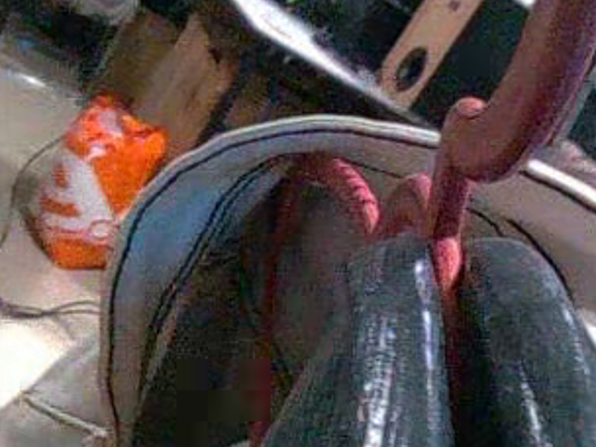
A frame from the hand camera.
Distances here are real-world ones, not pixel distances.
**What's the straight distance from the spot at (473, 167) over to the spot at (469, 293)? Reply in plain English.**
Just about 1.3 centimeters.

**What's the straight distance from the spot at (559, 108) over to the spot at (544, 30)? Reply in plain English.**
Just about 0.7 centimeters.

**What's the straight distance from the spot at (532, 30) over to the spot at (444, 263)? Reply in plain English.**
Just about 2.9 centimeters.

